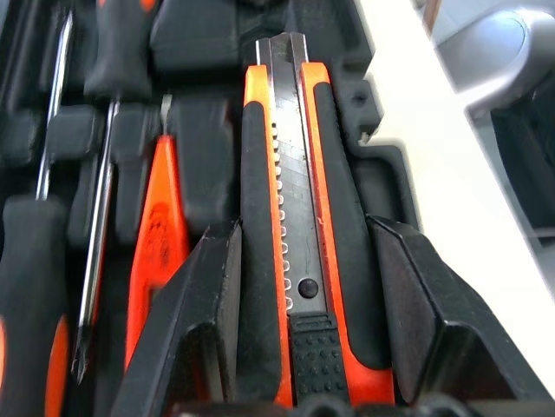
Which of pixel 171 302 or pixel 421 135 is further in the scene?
pixel 421 135

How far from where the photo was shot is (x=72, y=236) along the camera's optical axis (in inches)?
4.39

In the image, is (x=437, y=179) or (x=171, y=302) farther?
(x=437, y=179)

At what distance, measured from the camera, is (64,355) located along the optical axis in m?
0.098

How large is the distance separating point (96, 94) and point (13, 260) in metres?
0.065

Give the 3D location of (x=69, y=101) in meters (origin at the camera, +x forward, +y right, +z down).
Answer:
(0.136, -0.084, -0.044)

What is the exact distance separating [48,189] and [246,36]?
3.88 inches

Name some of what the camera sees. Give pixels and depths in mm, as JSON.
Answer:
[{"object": "knife", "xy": [290, 217], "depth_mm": 96}]

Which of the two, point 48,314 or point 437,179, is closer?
point 48,314

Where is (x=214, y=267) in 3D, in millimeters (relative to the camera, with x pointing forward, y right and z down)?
(70, -13, 11)

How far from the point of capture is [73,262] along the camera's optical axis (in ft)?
0.369

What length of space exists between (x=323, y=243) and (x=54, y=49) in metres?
0.145

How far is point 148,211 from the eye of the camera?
10.9 centimetres

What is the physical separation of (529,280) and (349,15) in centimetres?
12.0

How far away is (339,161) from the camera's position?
0.326ft

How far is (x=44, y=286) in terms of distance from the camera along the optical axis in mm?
100

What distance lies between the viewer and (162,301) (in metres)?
0.063

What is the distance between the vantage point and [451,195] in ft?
0.419
